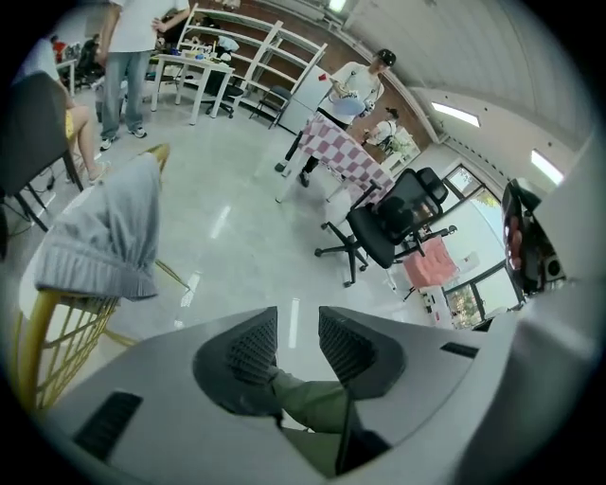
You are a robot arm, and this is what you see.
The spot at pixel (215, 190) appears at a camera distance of 40.2 inches.
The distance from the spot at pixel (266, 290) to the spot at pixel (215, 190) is 34.2 inches.
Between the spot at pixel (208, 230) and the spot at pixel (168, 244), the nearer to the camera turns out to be the spot at pixel (168, 244).
